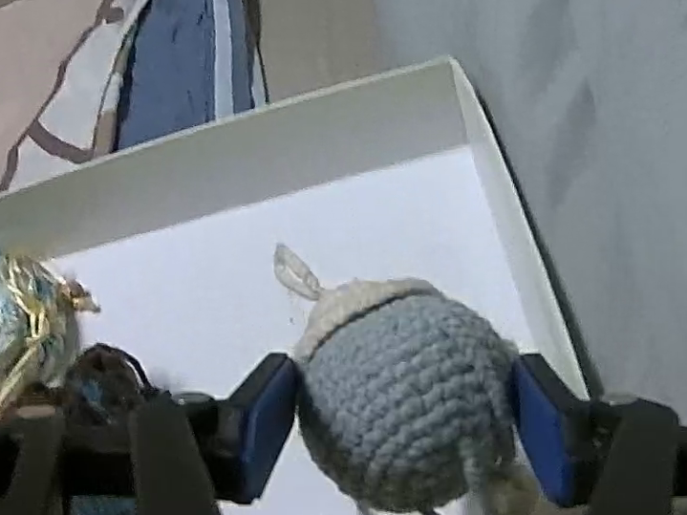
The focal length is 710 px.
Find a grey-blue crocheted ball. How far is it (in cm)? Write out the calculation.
Pixel: (402, 395)
Endpoints: (311, 457), (512, 353)
Span in the image = √((512 - 311)² + (457 - 353)²) = 226 px
Actual span ≈ 4.1 cm
Distance = focal length × actual span / span in the image = 710 × 4.1 / 226 = 12.9 cm
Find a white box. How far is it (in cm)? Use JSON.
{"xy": [381, 179], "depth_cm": 32.9}
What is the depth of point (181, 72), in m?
0.43
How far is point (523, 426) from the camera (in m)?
0.12
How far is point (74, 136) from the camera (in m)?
0.40
